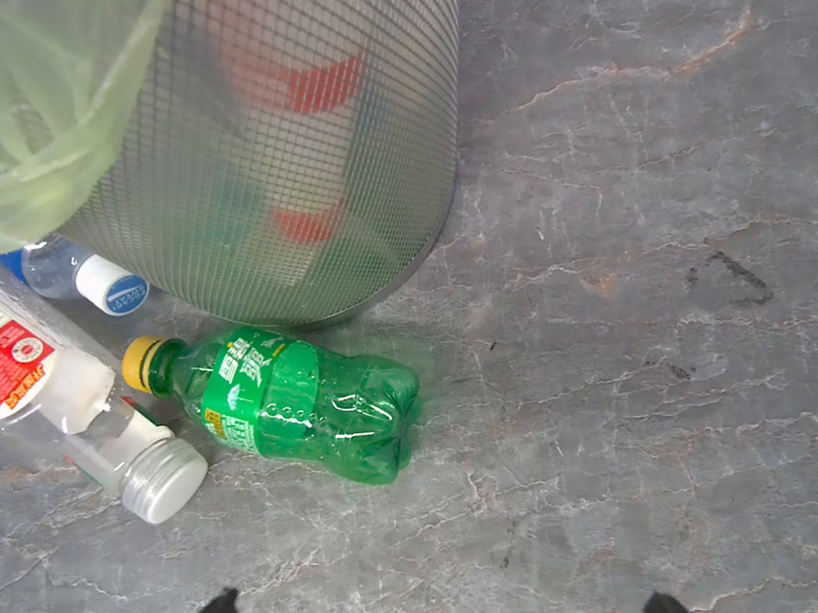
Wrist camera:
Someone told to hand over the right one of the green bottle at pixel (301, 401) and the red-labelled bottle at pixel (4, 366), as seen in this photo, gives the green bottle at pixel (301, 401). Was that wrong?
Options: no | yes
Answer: no
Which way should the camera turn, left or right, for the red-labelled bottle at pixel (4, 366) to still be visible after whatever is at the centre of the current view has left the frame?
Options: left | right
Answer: left
